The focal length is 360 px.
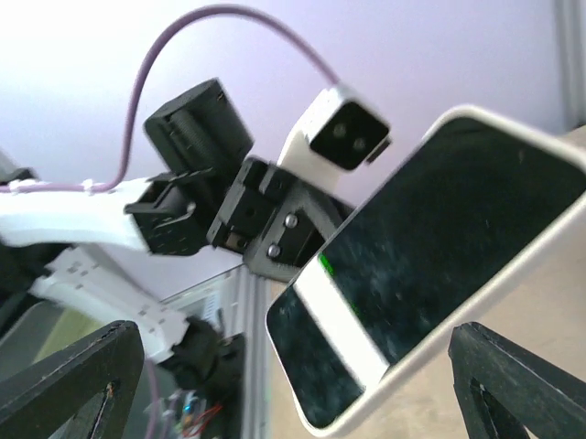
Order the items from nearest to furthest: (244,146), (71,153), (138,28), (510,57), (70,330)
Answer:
(244,146)
(138,28)
(510,57)
(71,153)
(70,330)

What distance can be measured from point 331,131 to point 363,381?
0.140 metres

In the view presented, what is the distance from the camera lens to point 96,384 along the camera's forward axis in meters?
0.077

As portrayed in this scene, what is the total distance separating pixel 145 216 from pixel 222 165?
0.294ft

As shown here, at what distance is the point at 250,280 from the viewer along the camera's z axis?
79.8 cm

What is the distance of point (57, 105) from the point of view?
2.107 feet

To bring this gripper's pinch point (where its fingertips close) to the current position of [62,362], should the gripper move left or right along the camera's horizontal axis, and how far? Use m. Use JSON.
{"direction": "left", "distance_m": 0.046}

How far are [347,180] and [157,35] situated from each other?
1.422ft

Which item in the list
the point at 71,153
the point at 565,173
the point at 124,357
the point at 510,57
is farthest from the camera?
the point at 71,153

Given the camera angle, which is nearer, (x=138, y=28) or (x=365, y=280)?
(x=365, y=280)

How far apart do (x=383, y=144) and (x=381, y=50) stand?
0.457m

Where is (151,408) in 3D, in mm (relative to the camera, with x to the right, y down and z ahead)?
(-255, 344, 639)

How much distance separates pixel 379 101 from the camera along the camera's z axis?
660 mm

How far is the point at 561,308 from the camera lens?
438 millimetres

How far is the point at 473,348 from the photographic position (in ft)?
0.273

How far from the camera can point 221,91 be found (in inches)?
10.82

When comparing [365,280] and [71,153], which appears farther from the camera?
[71,153]

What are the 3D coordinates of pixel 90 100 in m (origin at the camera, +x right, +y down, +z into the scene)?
(-0.365, -0.211, 0.638)

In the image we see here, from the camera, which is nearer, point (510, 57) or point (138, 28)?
point (138, 28)

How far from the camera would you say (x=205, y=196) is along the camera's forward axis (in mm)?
304

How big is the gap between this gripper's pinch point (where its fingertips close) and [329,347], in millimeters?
69

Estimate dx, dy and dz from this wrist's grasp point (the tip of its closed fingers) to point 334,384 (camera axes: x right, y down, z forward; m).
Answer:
(0.017, 0.037, 0.053)

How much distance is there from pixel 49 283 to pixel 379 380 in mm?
428

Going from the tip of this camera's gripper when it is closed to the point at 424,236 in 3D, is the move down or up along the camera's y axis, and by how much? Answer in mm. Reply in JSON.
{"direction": "up", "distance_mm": 26}

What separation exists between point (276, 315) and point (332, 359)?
0.044 meters

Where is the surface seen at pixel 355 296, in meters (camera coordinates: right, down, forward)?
(0.028, 0.035, 0.159)

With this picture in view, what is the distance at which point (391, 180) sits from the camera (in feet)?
0.555
